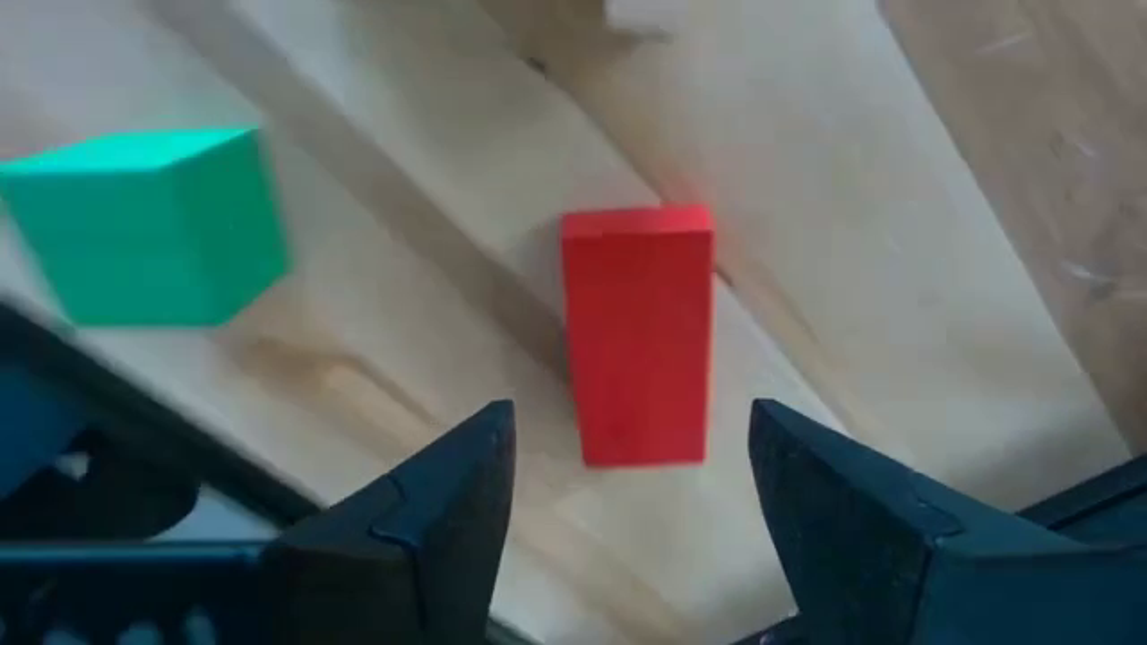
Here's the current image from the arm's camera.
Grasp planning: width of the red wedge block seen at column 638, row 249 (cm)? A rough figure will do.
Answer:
3 centimeters
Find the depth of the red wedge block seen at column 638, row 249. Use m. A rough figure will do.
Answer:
0.11 meters
